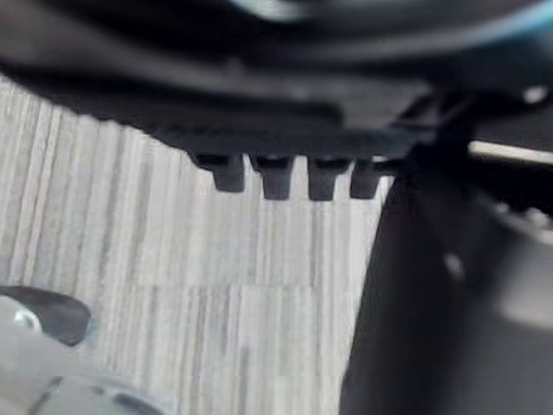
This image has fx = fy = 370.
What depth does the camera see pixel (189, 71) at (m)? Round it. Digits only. 0.05
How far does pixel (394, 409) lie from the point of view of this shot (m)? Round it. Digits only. 0.05
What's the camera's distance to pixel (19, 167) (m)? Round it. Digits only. 0.53
